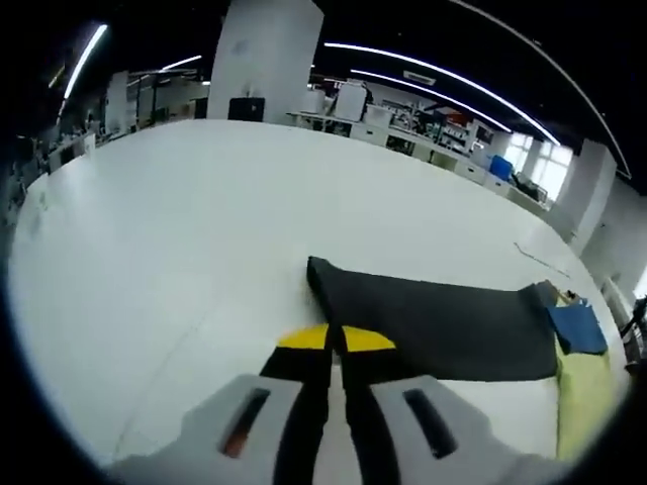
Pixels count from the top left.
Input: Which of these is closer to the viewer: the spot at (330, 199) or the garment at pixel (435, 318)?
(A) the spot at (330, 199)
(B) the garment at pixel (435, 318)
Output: B
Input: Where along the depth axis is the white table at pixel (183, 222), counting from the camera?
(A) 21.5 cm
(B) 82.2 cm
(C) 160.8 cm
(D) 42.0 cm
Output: A
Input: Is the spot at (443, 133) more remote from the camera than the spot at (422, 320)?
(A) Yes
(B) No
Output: A
